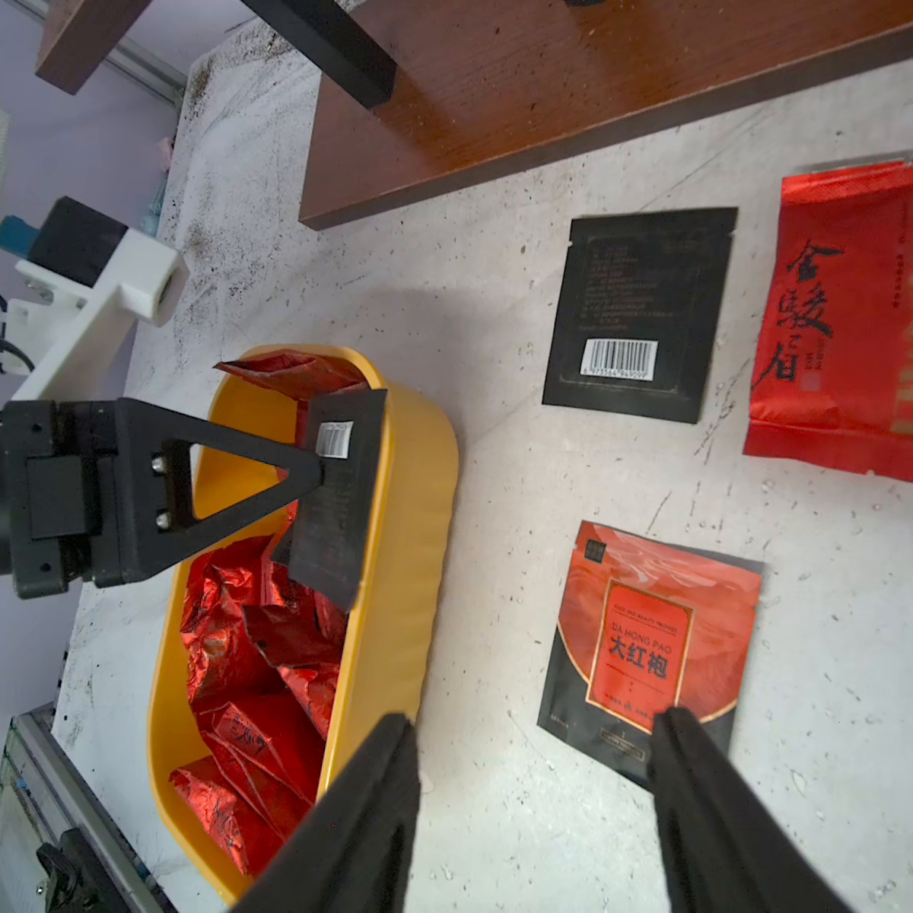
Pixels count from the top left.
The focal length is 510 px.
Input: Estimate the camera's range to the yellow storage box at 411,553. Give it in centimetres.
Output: 24.0
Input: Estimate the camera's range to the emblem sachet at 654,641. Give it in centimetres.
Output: 20.5
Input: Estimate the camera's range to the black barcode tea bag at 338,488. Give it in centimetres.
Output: 23.4
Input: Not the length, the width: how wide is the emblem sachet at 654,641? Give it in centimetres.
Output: 7.9
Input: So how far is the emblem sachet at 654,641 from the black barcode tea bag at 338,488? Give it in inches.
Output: 5.9
